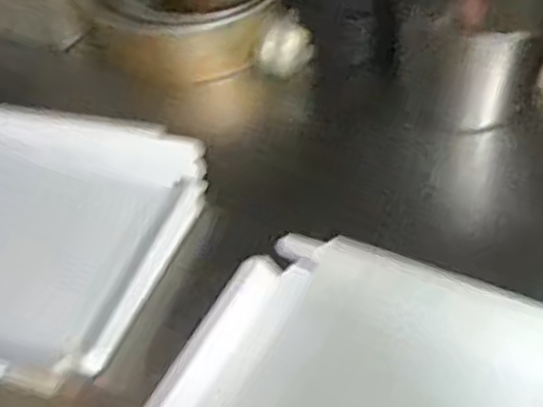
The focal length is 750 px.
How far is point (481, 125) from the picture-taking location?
0.864m

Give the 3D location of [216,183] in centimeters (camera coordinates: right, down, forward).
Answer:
(-7.2, -2.5, 102.0)

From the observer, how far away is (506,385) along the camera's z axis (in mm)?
609

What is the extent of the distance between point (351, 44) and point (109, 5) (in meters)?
0.311

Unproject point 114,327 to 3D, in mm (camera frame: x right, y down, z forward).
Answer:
(-136, 110, 662)

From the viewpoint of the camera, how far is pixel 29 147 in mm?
836

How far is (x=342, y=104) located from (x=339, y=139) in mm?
45

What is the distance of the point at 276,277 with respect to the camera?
0.676 meters

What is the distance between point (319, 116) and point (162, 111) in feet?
0.666

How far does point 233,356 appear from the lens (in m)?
0.636

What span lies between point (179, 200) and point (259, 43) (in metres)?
0.256

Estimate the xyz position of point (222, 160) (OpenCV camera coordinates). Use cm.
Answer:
(-6.4, -5.5, 101.2)

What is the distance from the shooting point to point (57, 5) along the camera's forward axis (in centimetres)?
99.7

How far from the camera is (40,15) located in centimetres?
101.7

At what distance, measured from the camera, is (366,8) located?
36.69 inches

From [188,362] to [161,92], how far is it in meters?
0.459

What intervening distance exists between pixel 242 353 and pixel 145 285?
12.1cm

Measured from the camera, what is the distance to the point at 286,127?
993mm
